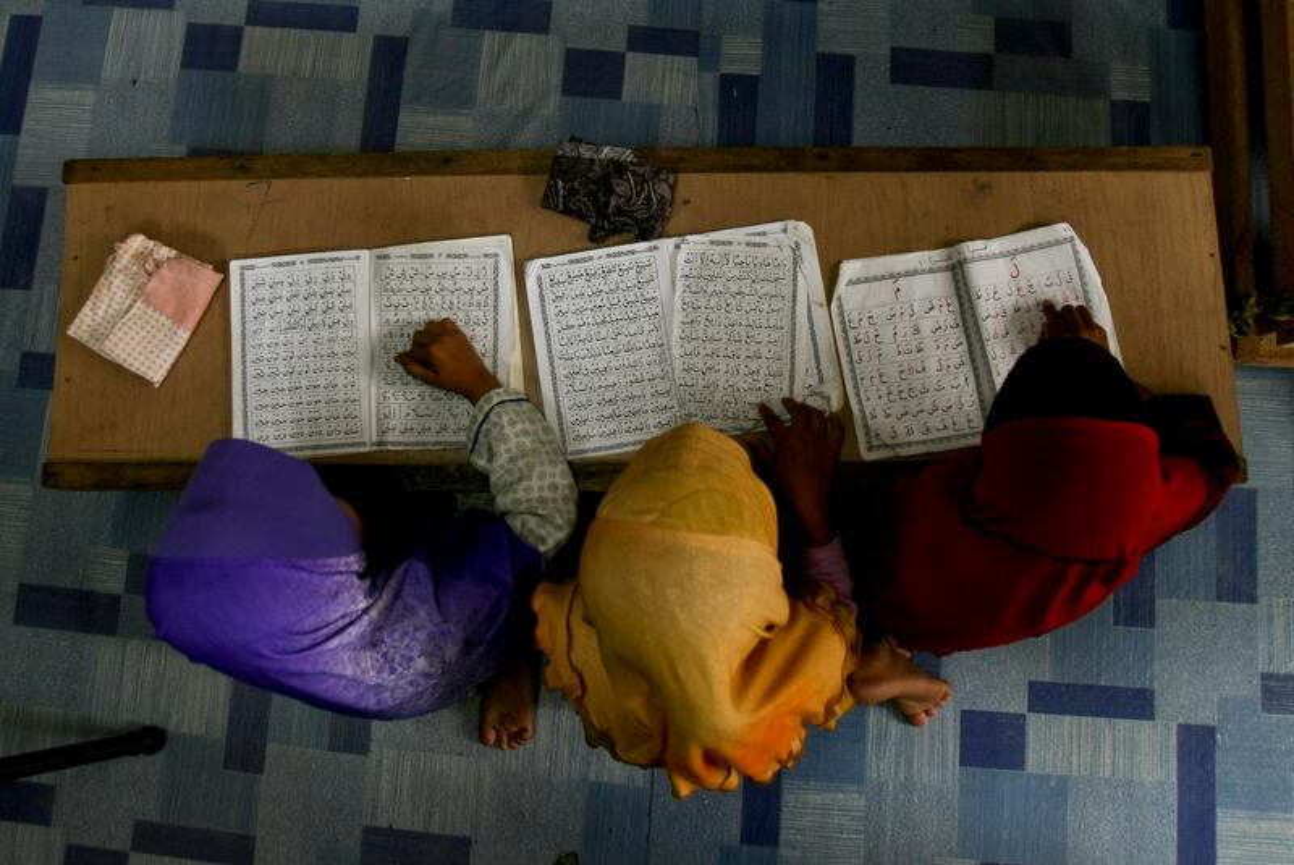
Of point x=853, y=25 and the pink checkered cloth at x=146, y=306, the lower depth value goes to the pink checkered cloth at x=146, y=306.
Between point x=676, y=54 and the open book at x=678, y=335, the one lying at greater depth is point x=676, y=54.
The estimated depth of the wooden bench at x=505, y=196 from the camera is 1.4 meters.
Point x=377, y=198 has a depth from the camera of 1.4 meters.
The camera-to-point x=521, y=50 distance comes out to 1.8 meters.
